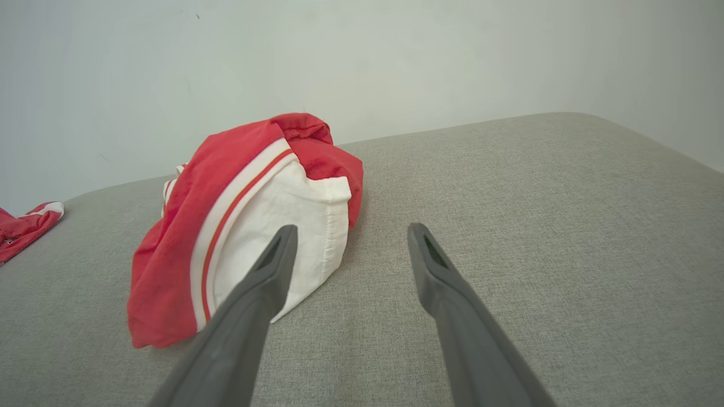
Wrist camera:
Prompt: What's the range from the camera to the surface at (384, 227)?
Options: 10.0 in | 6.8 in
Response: 10.0 in

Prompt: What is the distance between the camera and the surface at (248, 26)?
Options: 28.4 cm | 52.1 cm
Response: 52.1 cm

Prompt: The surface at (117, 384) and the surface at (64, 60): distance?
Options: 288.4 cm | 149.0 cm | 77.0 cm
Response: 77.0 cm

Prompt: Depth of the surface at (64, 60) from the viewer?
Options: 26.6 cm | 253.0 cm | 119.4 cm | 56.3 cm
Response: 56.3 cm

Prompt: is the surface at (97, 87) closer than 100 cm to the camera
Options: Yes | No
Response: Yes

